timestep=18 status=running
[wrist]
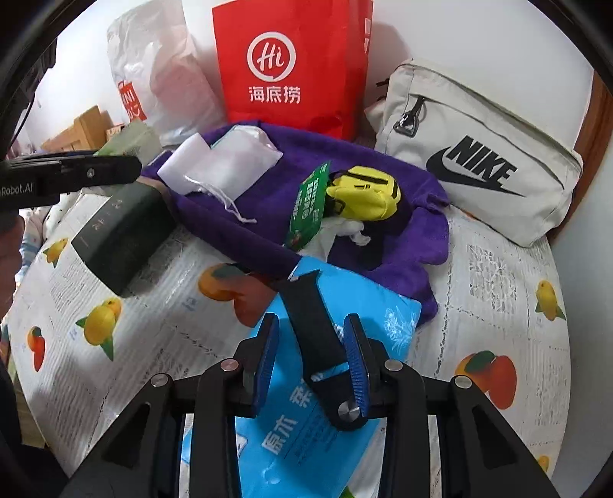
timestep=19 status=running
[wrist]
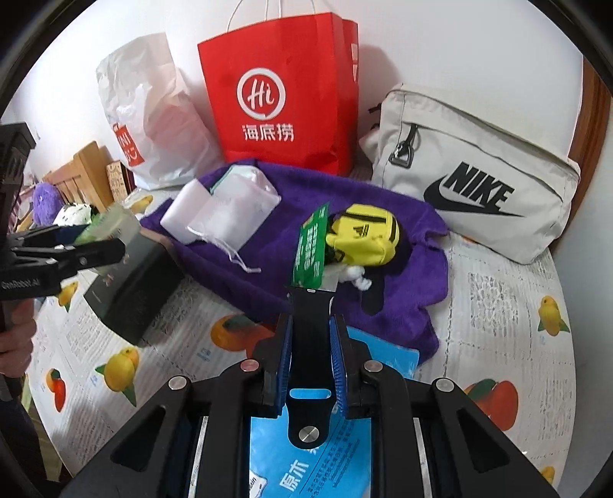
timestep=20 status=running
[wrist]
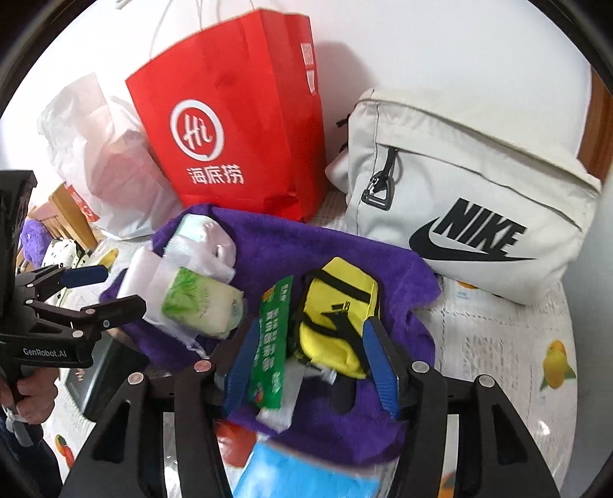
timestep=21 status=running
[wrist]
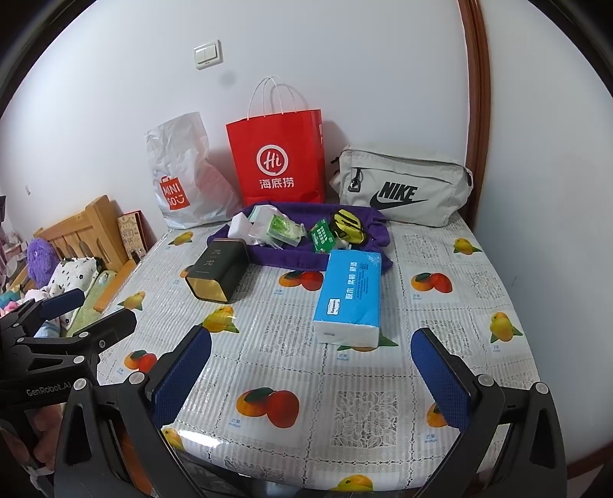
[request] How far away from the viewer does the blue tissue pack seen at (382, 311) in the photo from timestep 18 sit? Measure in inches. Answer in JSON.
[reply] {"value_in": 5.1}
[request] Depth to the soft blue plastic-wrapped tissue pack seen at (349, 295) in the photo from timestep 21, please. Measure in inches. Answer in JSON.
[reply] {"value_in": 12.6}
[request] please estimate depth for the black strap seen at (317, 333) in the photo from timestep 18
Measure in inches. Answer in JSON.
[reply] {"value_in": 4.8}
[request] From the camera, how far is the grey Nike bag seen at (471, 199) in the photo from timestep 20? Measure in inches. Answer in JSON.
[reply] {"value_in": 6.8}
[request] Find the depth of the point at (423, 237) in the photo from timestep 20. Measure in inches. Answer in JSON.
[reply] {"value_in": 8.4}
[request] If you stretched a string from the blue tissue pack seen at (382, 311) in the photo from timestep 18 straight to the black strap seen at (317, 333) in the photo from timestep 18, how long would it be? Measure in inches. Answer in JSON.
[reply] {"value_in": 1.6}
